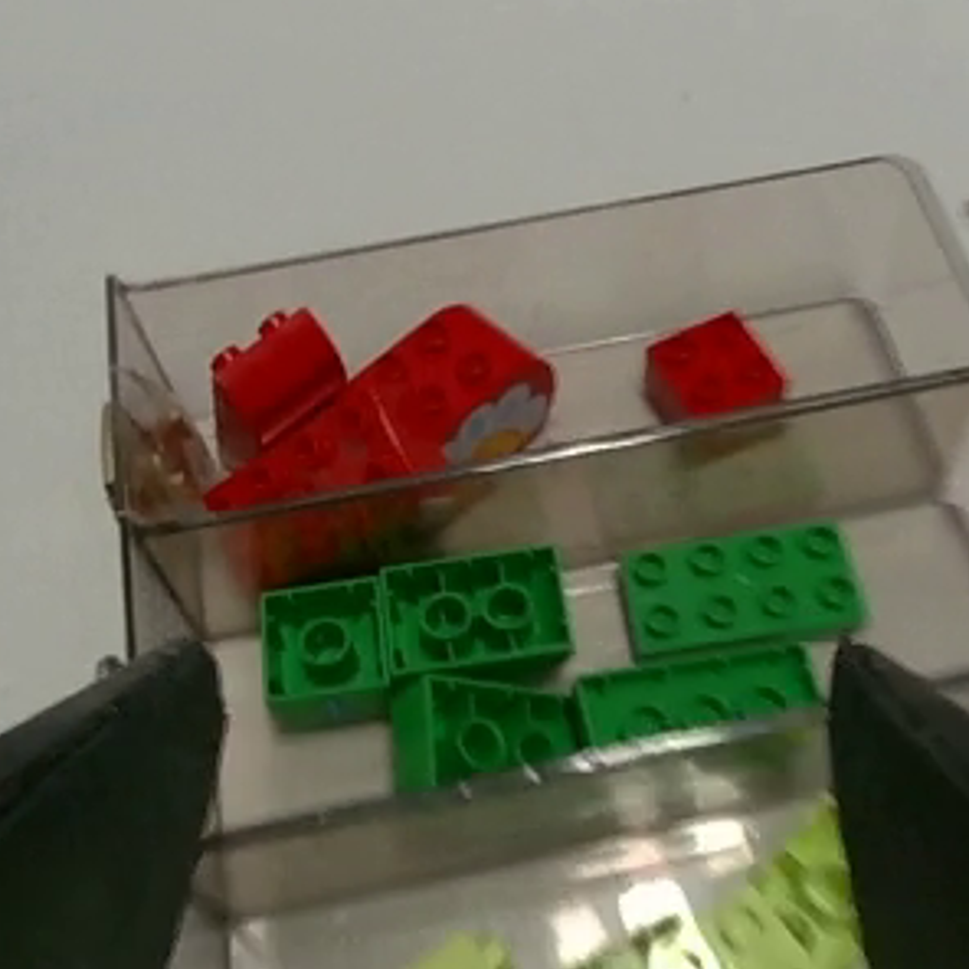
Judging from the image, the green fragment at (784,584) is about 6.2 centimeters long.
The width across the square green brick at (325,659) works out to 3.3 centimeters.
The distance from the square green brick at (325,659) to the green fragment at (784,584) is 12.4 centimeters.
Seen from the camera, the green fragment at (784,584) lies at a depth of 34.9 centimeters.
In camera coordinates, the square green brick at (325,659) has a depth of 32.8 centimeters.
